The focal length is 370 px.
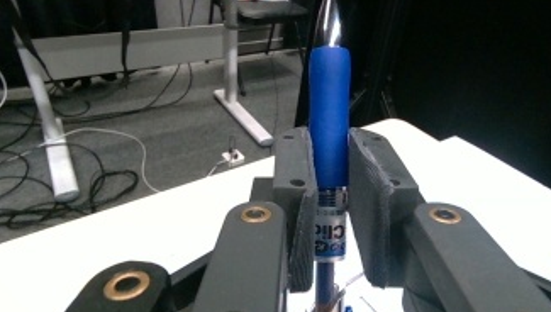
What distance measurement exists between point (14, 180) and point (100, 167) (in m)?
0.261

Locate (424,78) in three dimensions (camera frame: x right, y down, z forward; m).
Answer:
(0.470, -0.243, 1.124)

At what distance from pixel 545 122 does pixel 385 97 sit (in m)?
0.526

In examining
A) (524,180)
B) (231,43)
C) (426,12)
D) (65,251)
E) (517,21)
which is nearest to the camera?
(65,251)

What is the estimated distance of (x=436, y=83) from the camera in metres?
1.085

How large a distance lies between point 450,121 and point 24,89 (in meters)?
1.724

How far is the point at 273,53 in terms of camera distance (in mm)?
2414

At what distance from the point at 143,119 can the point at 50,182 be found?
1.572 ft

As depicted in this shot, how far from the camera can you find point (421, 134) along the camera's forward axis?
515mm

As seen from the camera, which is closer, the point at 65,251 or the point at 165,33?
the point at 65,251

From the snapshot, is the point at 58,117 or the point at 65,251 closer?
the point at 65,251

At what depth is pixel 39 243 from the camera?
1.079 feet

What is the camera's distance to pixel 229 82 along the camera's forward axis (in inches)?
67.36

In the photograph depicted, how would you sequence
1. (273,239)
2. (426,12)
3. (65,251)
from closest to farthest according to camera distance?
(273,239) → (65,251) → (426,12)

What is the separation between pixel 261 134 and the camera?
159.1 centimetres

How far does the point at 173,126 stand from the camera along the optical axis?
1.644 metres

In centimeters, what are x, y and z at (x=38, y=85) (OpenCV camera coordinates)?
(-82.2, -24.5, 134.0)

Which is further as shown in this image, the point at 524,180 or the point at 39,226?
the point at 39,226

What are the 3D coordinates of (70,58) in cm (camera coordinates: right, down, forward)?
(-70.9, -33.9, 133.0)

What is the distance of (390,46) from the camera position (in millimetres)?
1165

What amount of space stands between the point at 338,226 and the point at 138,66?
151.3 cm

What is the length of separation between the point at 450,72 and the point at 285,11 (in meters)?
0.958

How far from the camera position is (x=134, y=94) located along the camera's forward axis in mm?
1839
